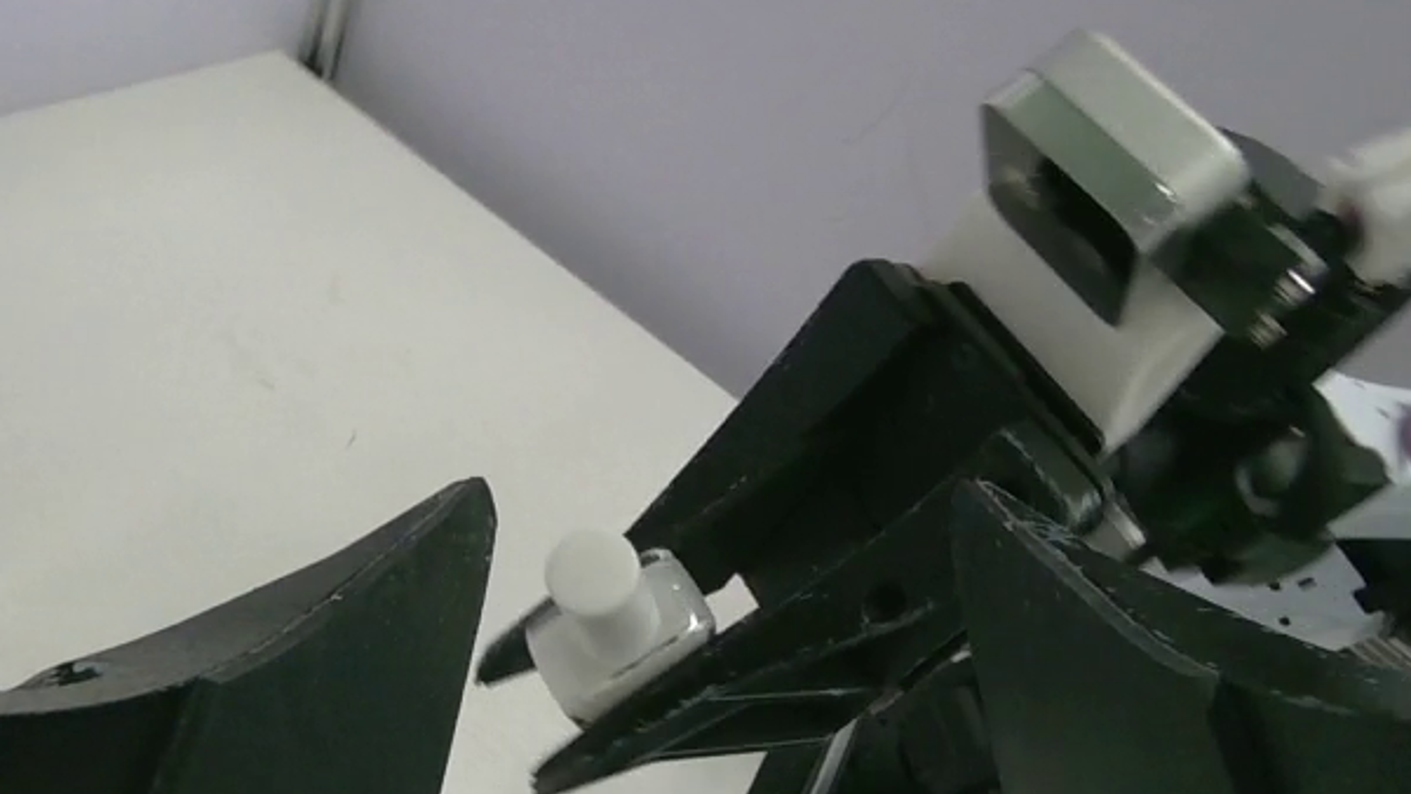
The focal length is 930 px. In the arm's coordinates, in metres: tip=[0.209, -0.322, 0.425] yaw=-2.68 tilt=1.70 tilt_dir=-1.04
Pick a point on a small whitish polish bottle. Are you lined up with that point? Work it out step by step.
Small whitish polish bottle: at (628, 614)
Where the gripper would land if it went straight down: (644, 600)
Gap right in the image: about -0.004 m
Gap up in the image: about -0.007 m
Image right, in the arm's axes = (cos(yaw), sin(yaw)) = (cos(-2.68), sin(-2.68)) = (-0.895, -0.445)
Image up, in the arm's axes = (-sin(yaw), cos(yaw)) = (0.445, -0.895)
Move = gap right * image right + gap up * image up = -0.004 * (-0.895, -0.445) + (-0.007) * (0.445, -0.895) = (0.000, 0.008) m
Goal = tip + move = (0.209, -0.322) + (0.000, 0.008) = (0.209, -0.314) m
Distance to move = sqrt(0.000^2 + 0.008^2) = 0.008 m
Lined up (within 0.02 m)? 0.008 < 0.02, so yes
